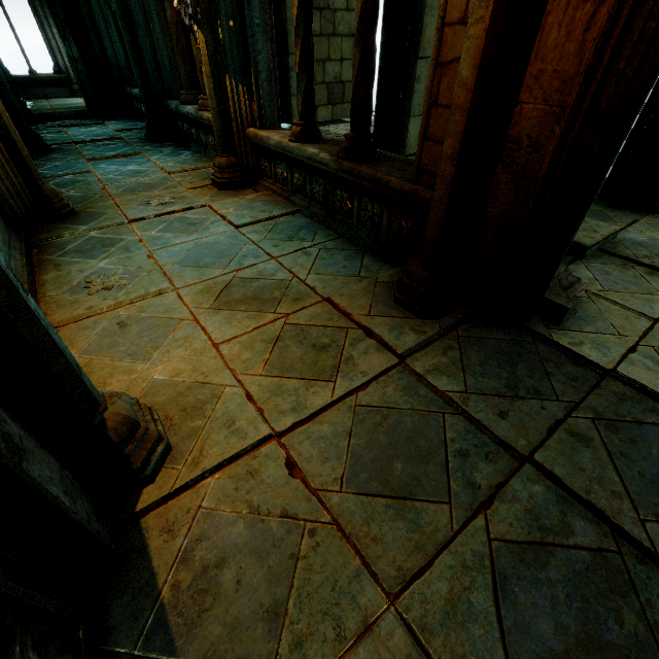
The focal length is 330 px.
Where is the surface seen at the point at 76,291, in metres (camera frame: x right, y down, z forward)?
(-2.19, -0.33, 2.85)

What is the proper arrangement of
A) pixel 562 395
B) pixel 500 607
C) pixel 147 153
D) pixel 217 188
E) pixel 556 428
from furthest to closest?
pixel 147 153 → pixel 217 188 → pixel 562 395 → pixel 556 428 → pixel 500 607

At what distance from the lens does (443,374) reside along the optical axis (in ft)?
7.27

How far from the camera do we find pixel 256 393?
208 cm

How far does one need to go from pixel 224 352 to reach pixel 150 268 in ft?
4.82

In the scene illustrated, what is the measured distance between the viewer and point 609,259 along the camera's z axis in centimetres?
332

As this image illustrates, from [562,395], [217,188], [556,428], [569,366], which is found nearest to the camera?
[556,428]

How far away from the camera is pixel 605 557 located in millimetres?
1420

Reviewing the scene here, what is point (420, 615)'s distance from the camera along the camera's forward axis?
4.17 ft

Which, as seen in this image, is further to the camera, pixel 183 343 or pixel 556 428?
pixel 183 343

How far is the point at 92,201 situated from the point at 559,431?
19.4 ft

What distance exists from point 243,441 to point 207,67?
4.82 metres

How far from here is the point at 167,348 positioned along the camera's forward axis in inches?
93.9

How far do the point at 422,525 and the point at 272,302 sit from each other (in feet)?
6.43

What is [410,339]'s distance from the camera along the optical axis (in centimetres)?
242

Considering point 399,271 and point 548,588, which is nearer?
point 548,588

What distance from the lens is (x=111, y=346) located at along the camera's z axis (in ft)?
7.87

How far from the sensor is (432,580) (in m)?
1.36

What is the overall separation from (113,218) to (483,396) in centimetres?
454

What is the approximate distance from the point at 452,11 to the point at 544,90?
35.5 inches

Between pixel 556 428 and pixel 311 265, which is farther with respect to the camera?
pixel 311 265

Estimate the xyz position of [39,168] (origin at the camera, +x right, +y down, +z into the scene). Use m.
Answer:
(-5.06, -2.81, 5.75)

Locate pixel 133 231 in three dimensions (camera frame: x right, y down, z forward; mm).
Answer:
(-2320, -1163, 3896)
